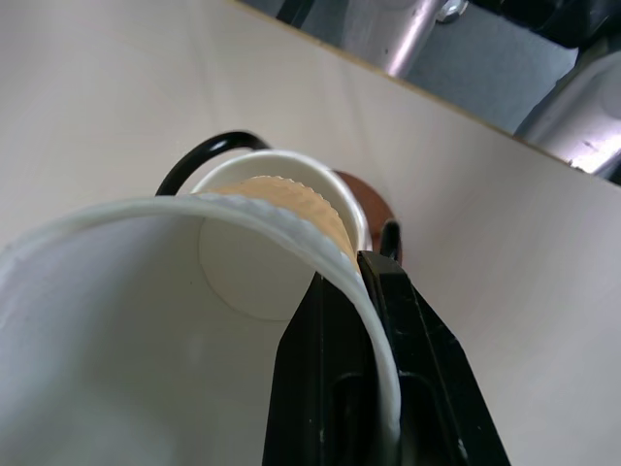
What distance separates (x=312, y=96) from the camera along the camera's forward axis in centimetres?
25.1

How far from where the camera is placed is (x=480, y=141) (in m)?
0.238

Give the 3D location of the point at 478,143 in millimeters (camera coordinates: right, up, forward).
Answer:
(105, 57, 238)

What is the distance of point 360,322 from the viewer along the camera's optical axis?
0.064 m

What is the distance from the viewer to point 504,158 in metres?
0.236

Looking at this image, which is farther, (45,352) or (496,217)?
(496,217)

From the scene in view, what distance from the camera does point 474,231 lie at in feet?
0.776

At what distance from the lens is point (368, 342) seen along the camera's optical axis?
62mm

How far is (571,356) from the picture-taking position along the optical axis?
0.228 meters

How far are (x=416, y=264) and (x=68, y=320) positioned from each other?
7.91 inches

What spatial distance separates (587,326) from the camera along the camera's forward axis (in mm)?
227

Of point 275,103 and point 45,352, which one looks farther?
point 275,103

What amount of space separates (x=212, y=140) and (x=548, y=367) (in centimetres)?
23.1

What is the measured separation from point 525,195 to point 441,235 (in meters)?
0.057

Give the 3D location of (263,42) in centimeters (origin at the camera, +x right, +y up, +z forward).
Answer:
(-3.2, 13.0, 25.5)

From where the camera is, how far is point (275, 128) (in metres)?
0.253

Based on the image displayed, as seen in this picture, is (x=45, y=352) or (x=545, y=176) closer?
(x=45, y=352)

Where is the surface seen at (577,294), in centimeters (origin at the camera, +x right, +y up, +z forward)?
(16.1, -3.6, 22.8)

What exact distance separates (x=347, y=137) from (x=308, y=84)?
0.044m

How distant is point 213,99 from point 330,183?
4.55 inches

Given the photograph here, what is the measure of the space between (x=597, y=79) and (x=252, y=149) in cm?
36.8
